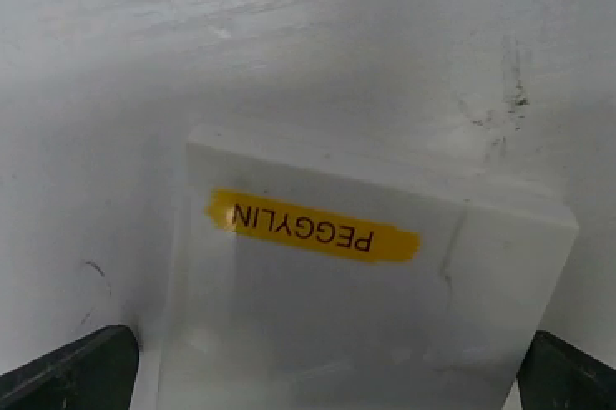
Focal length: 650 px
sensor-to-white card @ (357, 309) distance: 5 inches
